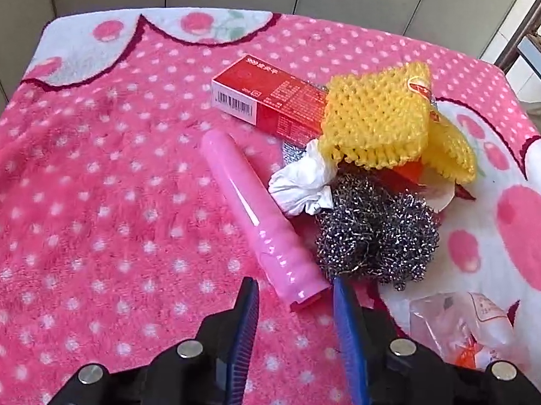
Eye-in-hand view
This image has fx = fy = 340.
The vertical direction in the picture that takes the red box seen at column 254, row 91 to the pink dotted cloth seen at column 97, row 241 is down.
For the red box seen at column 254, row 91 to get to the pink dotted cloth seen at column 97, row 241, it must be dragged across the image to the left.
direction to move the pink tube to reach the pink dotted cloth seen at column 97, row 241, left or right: left
